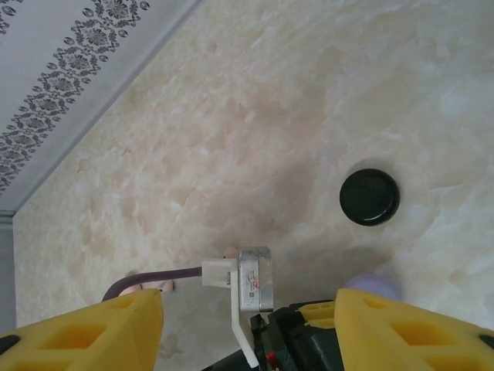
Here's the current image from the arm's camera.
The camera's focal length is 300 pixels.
Q: Seen in this image, does the purple case at <373, 284> lie right or left of the gripper?
A: right
Q: Which way should the gripper move sideways to line up with the black case at <370, 197>, left or right?
A: right
Q: If we drive the gripper forward 0.17 m, do the fingertips go past the point where they'd be even with the purple case at <373, 284>?
A: yep
Q: If the black case at <370, 197> is your reference, is the purple case at <373, 284> up or down in this image?
A: down
